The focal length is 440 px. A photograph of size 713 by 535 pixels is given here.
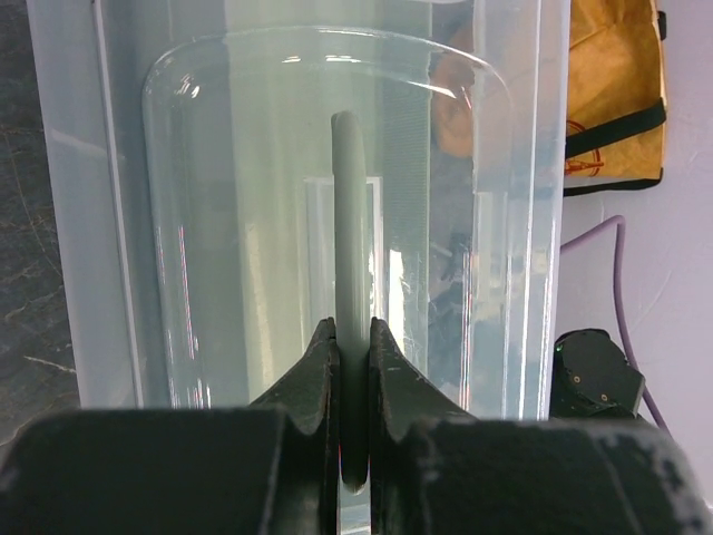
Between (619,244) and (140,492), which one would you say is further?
(619,244)

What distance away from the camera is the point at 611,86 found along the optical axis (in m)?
0.603

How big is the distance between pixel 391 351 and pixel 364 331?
1.8 centimetres

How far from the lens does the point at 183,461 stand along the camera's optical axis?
3.2 centimetres

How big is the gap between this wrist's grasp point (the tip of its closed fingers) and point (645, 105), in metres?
0.631

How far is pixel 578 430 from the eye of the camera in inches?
1.33

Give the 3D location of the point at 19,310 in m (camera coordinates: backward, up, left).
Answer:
(-0.308, -0.030, 0.246)

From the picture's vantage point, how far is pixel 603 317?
794 millimetres

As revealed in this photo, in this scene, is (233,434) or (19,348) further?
(19,348)

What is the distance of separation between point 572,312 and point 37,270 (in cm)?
82.2

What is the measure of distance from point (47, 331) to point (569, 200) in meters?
0.790

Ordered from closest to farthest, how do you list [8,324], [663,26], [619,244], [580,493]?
[580,493], [8,324], [663,26], [619,244]

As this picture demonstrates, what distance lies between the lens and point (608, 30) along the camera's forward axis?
0.553 meters

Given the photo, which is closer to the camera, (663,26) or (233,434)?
(233,434)

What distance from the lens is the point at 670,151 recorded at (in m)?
0.684

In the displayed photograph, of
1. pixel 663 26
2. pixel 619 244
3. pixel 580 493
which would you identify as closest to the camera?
pixel 580 493

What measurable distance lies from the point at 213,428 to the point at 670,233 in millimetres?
846

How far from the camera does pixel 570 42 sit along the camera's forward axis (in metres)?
0.562

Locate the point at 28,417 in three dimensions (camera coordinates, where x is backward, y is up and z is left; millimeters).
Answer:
(-319, -110, 248)

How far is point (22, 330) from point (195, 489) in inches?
14.40

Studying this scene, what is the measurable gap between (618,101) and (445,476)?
722 millimetres

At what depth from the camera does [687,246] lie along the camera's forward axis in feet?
2.270

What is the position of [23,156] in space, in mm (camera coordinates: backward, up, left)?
(-300, 78, 236)

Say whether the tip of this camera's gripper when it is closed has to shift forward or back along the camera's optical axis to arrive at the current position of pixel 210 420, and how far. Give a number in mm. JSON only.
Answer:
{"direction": "back", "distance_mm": 115}

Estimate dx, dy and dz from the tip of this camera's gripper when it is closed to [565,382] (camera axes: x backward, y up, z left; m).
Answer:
(-0.166, -0.063, -0.149)

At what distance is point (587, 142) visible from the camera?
640 millimetres

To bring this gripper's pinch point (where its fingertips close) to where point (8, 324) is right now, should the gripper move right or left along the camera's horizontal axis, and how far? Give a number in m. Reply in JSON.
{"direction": "left", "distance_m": 0.248}
